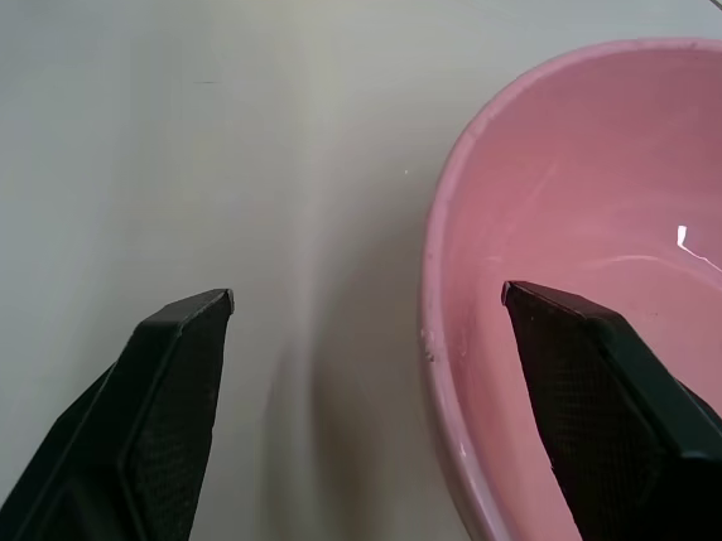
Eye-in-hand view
what depth is the spot at (x=206, y=225) at
(Unit: meters)
Approximately 0.143 metres.
what depth is the spot at (x=352, y=279) at
(Unit: meters)
Approximately 0.142 metres.
what depth is the spot at (x=720, y=1) at
(Unit: meters)
Approximately 0.225 metres.
what depth is the spot at (x=167, y=391) at
(Unit: meters)
Approximately 0.065 metres.
what depth is the spot at (x=667, y=411) at
(Unit: meters)
Approximately 0.060 metres.
what depth is the spot at (x=571, y=420) at
(Unit: meters)
Approximately 0.077 metres.
For this image, is the spot at (x=321, y=487) less than 0.08 metres away from the camera? Answer yes or no.
No
Could you tell me how far apart the spot at (x=167, y=391) and the spot at (x=571, y=420) really are? (Unit: meters)
0.059 metres
